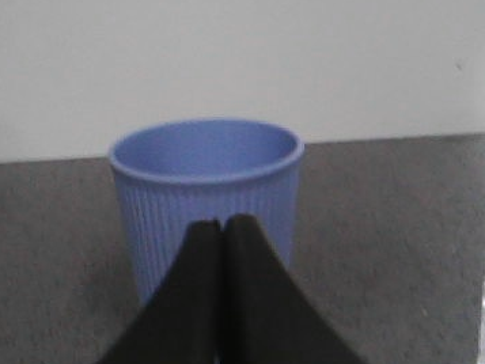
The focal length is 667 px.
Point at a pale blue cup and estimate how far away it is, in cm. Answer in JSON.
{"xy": [205, 182], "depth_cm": 24.6}
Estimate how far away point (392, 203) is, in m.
0.482
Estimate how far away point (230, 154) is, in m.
0.320
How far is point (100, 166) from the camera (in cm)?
57.4
